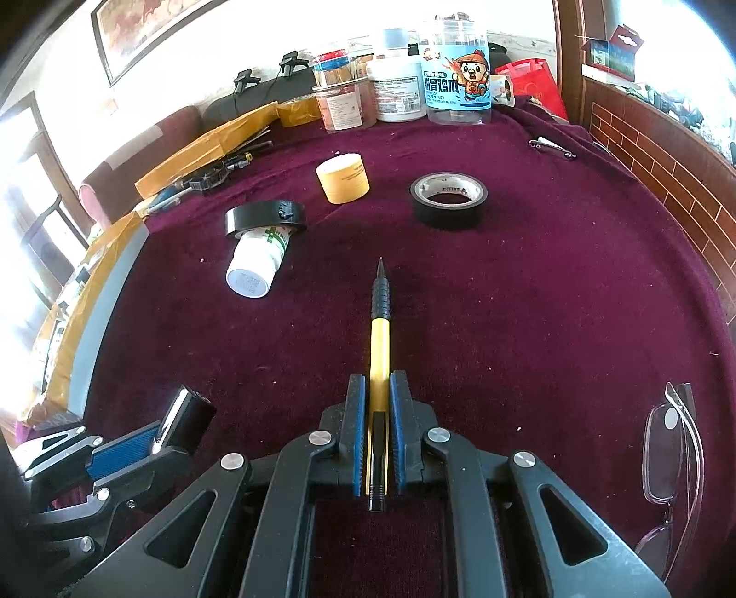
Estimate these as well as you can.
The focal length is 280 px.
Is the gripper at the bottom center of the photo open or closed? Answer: Closed around an object
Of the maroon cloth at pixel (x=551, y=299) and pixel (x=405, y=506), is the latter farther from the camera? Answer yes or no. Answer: No
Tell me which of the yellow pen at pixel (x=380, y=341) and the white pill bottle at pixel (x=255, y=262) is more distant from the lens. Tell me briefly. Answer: The white pill bottle.
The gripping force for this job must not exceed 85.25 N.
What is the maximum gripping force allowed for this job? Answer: 85.25 N
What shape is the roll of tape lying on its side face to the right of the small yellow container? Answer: Ring
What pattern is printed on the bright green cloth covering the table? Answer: The cloth is not bright green; it is a plain dark maroon.
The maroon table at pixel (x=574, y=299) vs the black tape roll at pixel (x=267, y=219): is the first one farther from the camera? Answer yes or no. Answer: No
